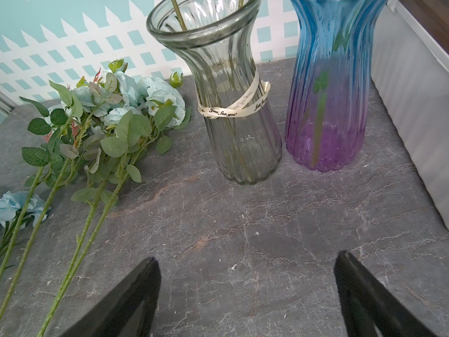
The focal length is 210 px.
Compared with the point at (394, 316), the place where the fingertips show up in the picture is higher.
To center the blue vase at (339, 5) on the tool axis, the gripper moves 6.6cm right and 11.2cm up.
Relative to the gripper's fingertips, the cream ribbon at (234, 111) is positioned 1.1cm left, 3.1cm up and 14.8cm forward.
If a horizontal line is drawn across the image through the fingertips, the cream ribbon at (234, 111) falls above it.
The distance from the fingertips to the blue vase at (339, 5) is 17.2cm.
